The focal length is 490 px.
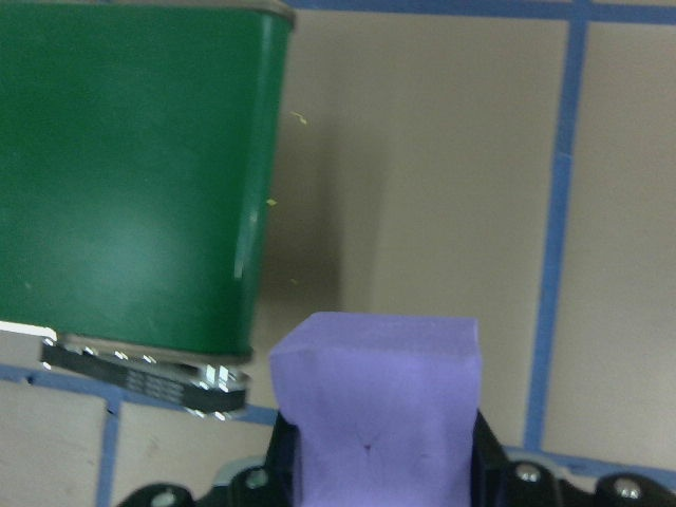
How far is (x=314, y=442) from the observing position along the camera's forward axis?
0.136 m

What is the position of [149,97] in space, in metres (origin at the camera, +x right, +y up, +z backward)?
(-0.081, 0.065, -0.205)

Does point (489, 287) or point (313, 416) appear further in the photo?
point (489, 287)

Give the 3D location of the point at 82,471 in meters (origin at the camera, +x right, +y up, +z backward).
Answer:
(-0.158, -0.134, -0.297)

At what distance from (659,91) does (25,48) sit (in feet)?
1.010

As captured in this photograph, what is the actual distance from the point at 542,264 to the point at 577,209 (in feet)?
0.110

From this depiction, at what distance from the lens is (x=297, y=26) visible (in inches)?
10.89

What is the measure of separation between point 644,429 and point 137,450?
0.282 meters

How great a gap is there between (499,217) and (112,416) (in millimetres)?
253

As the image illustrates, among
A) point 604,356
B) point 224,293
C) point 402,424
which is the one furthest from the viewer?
point 604,356

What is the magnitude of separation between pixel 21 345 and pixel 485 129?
0.306 m

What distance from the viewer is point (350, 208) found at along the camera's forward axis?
0.272 meters

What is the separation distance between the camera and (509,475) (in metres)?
0.111

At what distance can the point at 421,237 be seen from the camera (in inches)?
10.47

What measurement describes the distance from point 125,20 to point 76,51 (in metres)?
0.026

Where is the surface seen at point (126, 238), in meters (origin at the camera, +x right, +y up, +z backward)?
(-0.091, 0.006, -0.206)

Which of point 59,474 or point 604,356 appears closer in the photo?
point 604,356

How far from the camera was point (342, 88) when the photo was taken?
0.272 meters

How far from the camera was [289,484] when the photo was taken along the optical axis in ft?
0.394

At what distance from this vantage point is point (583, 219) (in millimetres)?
254

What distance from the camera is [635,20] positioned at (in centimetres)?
25.0

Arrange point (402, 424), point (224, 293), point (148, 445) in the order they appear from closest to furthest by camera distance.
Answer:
1. point (402, 424)
2. point (224, 293)
3. point (148, 445)

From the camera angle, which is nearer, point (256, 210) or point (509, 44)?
point (256, 210)
